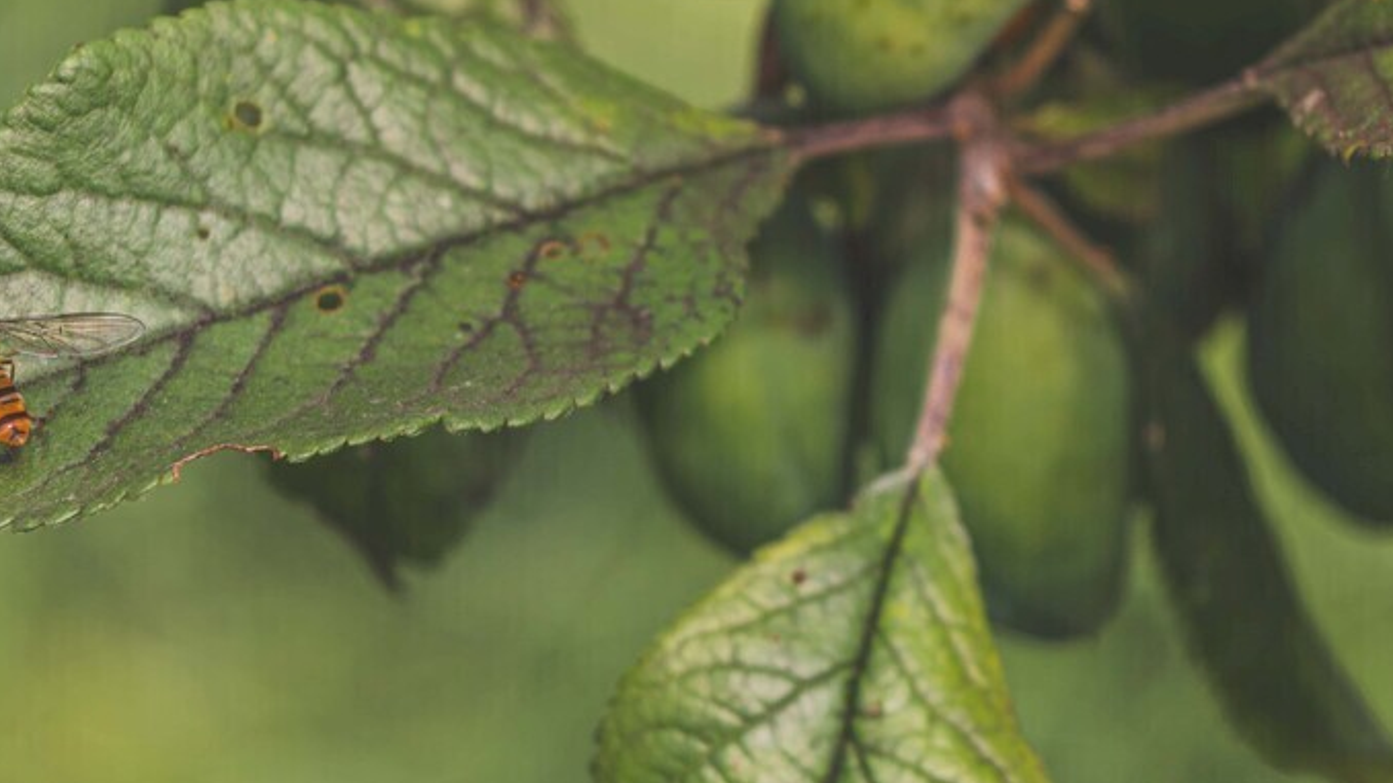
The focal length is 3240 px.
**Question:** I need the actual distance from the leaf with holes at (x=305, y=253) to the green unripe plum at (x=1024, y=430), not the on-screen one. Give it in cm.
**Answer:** 6 centimeters

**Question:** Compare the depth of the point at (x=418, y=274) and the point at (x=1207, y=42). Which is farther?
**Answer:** the point at (x=1207, y=42)

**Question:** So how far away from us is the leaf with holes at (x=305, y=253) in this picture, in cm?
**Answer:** 22 centimeters

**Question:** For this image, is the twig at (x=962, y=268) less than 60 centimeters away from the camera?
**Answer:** yes

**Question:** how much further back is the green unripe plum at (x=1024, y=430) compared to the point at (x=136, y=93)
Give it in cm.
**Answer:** 4 centimeters

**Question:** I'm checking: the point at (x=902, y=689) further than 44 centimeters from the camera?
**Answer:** no

